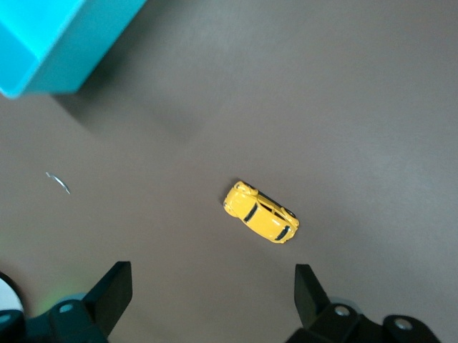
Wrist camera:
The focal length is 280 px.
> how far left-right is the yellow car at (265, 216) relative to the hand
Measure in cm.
right: 5.4 cm
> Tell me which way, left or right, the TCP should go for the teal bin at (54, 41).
left
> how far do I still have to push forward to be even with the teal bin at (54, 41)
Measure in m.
0.125 m
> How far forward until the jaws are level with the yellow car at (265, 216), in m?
0.198 m
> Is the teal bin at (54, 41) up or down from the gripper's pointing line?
up
